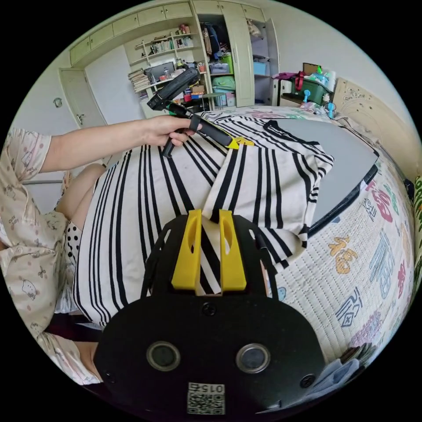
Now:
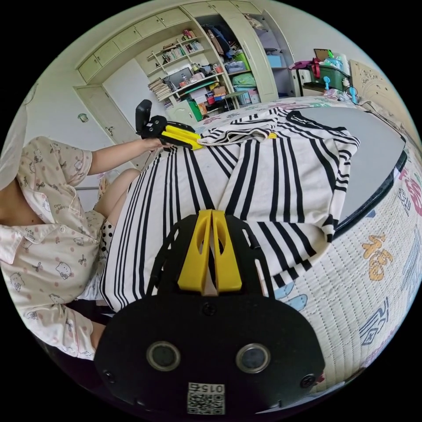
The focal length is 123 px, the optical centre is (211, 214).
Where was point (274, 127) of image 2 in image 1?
[251, 134]
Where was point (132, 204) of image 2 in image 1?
[100, 203]
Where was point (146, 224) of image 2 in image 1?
[119, 227]
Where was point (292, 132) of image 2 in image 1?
[268, 143]
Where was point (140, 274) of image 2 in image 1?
[118, 281]
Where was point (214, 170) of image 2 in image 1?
[192, 171]
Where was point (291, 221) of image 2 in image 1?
[271, 227]
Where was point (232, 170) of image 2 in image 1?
[211, 174]
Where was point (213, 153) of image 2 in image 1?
[191, 153]
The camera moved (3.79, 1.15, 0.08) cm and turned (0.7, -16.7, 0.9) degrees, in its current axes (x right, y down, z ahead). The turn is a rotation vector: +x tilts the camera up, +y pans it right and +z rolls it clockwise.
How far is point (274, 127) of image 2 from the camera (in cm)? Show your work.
Match in image 1: (251, 134)
Lens distortion: too large to triangulate
Depth by eye ~ 38.4 cm
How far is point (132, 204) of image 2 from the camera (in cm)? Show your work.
Match in image 1: (100, 203)
Lens distortion: too large to triangulate
Depth by eye ~ 48.3 cm
